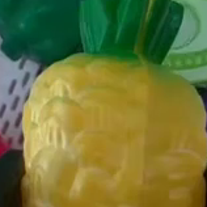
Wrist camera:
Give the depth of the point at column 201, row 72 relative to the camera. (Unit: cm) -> Maybe 19.5 cm.
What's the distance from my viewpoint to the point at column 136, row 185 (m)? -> The depth is 0.087 m.
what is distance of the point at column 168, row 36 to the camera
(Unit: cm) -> I'd estimate 11.2 cm.
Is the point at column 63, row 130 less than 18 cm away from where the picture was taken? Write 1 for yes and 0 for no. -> 1
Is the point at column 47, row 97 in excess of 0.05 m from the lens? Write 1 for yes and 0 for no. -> 1
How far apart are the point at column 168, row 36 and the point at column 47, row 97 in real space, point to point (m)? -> They're about 0.038 m apart.
